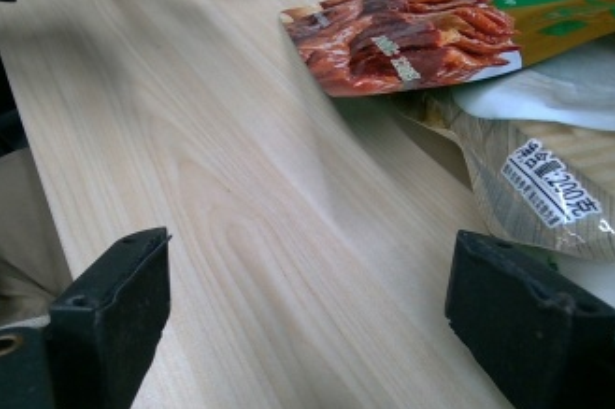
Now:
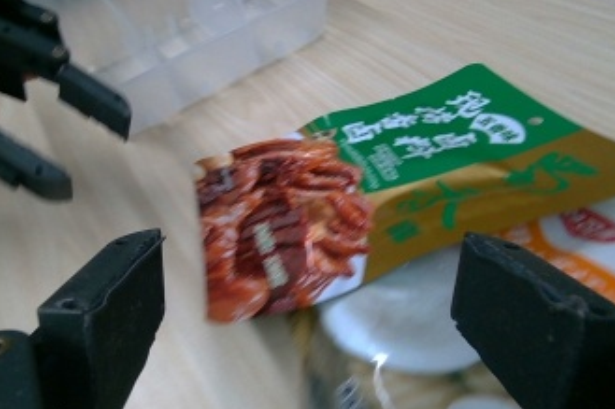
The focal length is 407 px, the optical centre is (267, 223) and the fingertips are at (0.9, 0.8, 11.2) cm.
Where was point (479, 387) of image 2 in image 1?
out of view
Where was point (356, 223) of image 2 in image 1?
[494, 31]
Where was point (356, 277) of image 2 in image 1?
[512, 64]
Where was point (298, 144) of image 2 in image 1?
out of view
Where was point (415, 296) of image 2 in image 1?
[581, 88]
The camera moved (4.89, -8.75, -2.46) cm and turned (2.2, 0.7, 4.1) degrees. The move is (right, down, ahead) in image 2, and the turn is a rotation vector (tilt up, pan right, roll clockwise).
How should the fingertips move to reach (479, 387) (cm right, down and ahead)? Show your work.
Same point in image 1: out of view, so can't triangulate
Depth by eye: about 14.5 cm
Right of the camera = (x - centre x) * depth / focal length = (479 - 267) * 14.5 / 407 = 7.6 cm
Down from the camera = (y - centre y) * depth / focal length = (387 - 223) * 14.5 / 407 = 5.8 cm
Offset = (right, down, depth) - fingertips = (7.6, 5.8, 14.5) - (0.9, 0.8, 11.2) = (6.7, 5.0, 3.3) cm
Would closing now pinch that exact spot? no
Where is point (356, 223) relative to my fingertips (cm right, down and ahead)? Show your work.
Same point in image 1: (494, 31)
Lens distortion: small
With the camera's turn undone = (494, 31) rotated by (-2.2, -0.7, -4.1) degrees = (470, 36)
Parallax in y = 36 - 223 = -187 px
Pixels from centre = 36 - 223 = -187 px
Depth = (focal length * move down - pixels from centre * move ahead) / parallax = (407 * (-8.75) - (-187) * (-2.46)) / (-187) = (-3561.25 - 460.02) / (-187) = -4021.27 / (-187) = 21.5 cm
Right of the camera = (x - centre x) * depth / focal length = (356 - 267) * 21.5 / 407 = 4.7 cm
Down from the camera = (y - centre y) * depth / focal length = (223 - 223) * 21.5 / 407 = 0.0 cm
Offset = (right, down, depth) - fingertips = (4.7, 0.0, 21.5) - (0.9, 0.8, 11.2) = (3.8, -0.8, 10.3) cm
Would closing now pinch that exact spot? no
